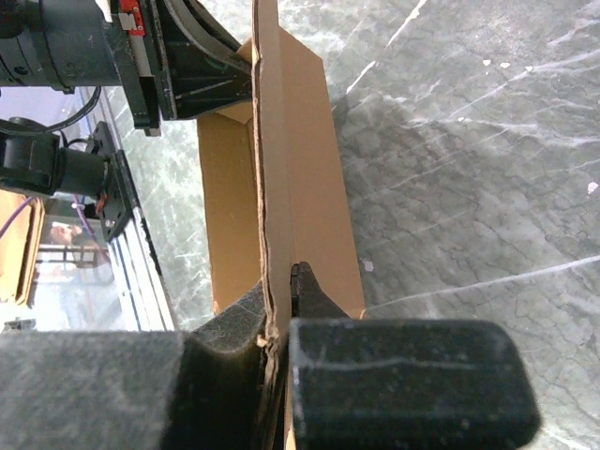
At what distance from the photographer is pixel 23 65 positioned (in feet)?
0.653

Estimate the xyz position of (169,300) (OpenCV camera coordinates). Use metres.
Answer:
(-0.154, 0.087, 0.411)

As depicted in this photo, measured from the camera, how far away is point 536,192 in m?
0.194

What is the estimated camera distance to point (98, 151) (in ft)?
1.844

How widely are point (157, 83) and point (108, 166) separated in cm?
35.4

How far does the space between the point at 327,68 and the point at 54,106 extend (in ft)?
2.200

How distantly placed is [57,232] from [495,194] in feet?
2.450

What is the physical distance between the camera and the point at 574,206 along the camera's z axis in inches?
7.20

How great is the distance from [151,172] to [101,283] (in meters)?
0.195

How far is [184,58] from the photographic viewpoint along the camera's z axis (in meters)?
0.218

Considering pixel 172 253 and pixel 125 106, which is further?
pixel 125 106

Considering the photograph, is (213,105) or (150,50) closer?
(150,50)

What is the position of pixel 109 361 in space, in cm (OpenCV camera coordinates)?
(-1.9, 1.4, 3.6)

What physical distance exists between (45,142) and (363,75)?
424 millimetres

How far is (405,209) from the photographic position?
241 millimetres

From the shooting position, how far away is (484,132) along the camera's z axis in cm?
21.5

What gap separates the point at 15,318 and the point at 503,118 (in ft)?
3.139

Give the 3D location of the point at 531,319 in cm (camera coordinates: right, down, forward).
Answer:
(11.6, 5.0, 18.9)

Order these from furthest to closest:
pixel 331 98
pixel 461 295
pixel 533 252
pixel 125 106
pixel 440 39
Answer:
pixel 125 106
pixel 331 98
pixel 440 39
pixel 461 295
pixel 533 252

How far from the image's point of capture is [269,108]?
0.111 metres

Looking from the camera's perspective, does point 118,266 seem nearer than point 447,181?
No

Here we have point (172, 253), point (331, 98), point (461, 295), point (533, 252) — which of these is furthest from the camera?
point (172, 253)

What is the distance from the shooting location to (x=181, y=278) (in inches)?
15.61
